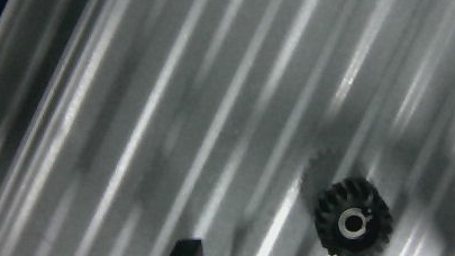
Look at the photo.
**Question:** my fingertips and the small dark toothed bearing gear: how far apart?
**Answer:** 2 centimeters

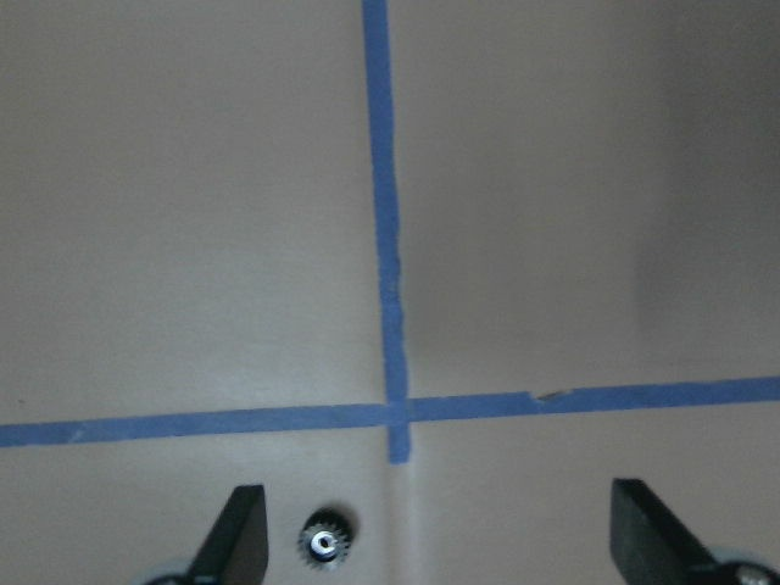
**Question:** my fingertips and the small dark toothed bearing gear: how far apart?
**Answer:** 10 centimeters

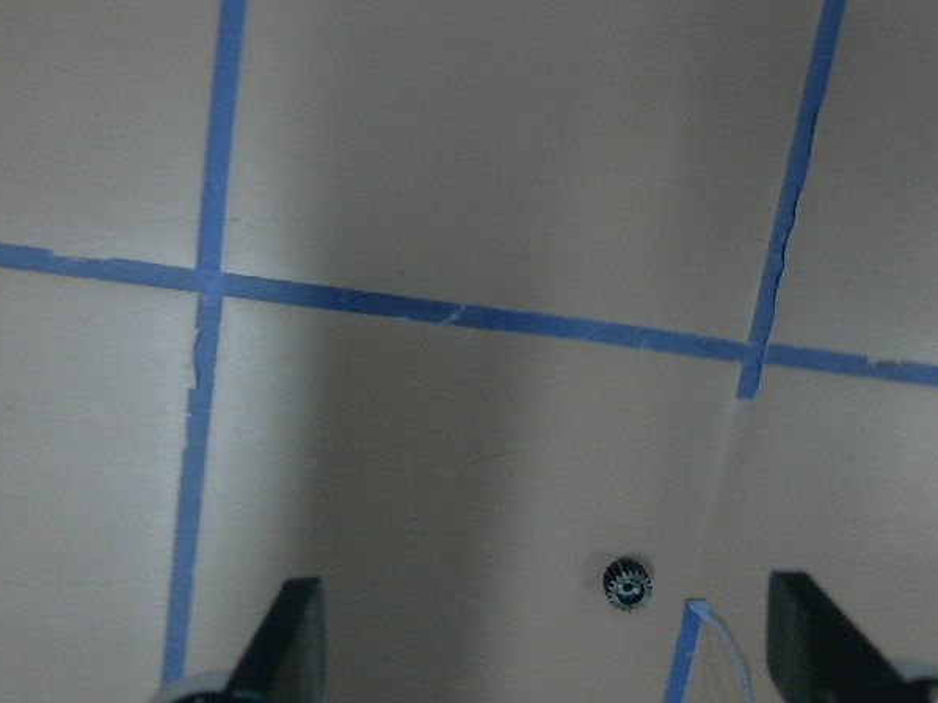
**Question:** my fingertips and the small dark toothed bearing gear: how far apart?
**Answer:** 20 centimeters

